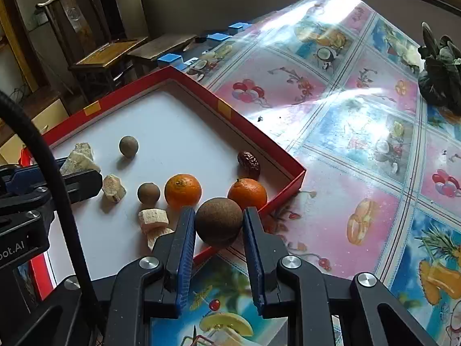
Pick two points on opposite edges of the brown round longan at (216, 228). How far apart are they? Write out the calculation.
True size: about 2.4 cm
Opposite edges: (213, 246), (223, 197)
Size in pixels = sqrt((223 - 213)^2 + (246 - 197)^2) = 50 px
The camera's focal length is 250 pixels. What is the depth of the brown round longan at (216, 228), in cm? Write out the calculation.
Depth = focal length * true size / size in pixels = 250 * 2.4 / 50 = 12.0 cm
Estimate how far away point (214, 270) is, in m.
0.191
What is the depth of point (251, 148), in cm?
27.2
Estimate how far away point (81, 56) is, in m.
1.437
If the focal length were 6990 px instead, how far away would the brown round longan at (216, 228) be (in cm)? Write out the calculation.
Depth = focal length * true size / size in pixels = 6990 * 2.4 / 50 = 335.5 cm
